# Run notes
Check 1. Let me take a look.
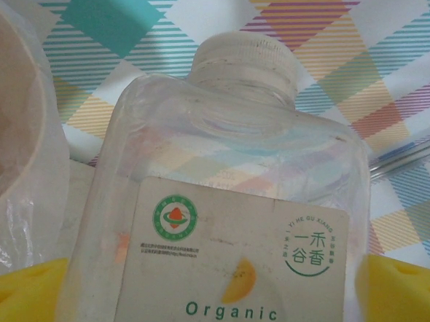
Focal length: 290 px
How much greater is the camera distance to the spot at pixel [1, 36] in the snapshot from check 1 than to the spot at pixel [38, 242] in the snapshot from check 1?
3.3 cm.
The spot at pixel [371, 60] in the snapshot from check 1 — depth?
46.9 cm.
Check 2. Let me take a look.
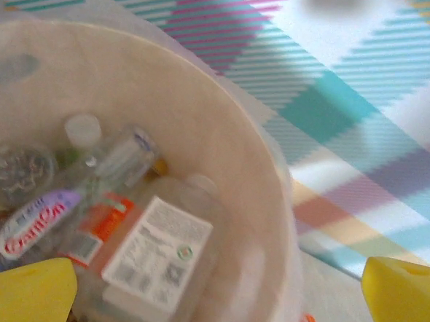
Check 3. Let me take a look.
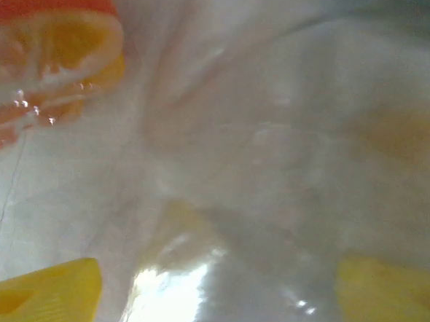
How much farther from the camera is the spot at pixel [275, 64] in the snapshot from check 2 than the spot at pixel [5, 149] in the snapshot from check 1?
12.3 cm.
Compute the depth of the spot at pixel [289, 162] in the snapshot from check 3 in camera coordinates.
8.2 cm.
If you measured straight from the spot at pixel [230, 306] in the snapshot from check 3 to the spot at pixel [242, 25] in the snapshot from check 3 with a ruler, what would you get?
9.8 cm.
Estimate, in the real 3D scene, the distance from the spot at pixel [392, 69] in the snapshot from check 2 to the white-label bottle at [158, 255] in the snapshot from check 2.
30.2 cm.
